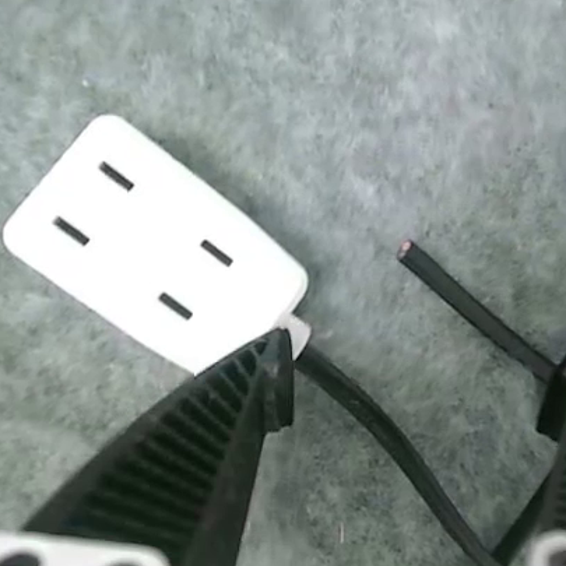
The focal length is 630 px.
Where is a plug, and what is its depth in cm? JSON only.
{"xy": [119, 225], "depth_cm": 11.0}
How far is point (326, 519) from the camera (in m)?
0.139
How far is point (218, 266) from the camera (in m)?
0.115
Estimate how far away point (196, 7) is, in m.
0.132
